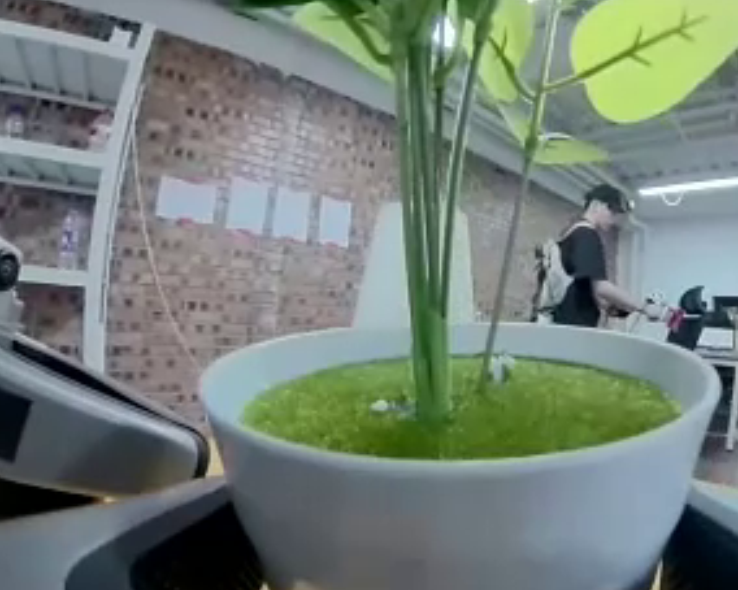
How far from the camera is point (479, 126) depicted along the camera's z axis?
3.119 m

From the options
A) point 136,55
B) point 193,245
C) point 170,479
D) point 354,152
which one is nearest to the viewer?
point 170,479

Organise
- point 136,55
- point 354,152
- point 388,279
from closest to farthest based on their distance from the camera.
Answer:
point 388,279 < point 136,55 < point 354,152

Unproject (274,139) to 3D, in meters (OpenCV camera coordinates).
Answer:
(-0.575, -0.899, 2.271)

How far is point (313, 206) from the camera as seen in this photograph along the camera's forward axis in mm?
2427

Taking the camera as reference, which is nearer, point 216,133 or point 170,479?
point 170,479

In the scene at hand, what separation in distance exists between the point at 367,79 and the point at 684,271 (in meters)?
4.026

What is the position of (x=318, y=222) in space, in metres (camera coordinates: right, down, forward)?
(-0.315, -0.442, 2.444)

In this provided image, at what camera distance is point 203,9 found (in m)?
1.983

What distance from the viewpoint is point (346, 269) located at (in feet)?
8.418

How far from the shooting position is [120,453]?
0.364ft

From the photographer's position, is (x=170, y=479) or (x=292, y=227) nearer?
(x=170, y=479)

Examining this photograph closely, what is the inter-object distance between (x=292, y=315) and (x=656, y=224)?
4.330 m

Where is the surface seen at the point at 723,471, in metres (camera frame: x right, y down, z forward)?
(2.104, 1.130, 1.667)

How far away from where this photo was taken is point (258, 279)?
2.274 metres

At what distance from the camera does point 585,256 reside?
1.691 m

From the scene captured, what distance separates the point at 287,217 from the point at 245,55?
97.8 centimetres

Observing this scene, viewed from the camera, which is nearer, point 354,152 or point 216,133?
point 216,133

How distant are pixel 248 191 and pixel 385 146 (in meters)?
1.014

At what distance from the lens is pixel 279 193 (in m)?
2.312

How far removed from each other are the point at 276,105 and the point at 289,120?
0.389ft

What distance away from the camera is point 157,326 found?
200.1 centimetres

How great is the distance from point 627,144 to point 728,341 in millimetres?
2077
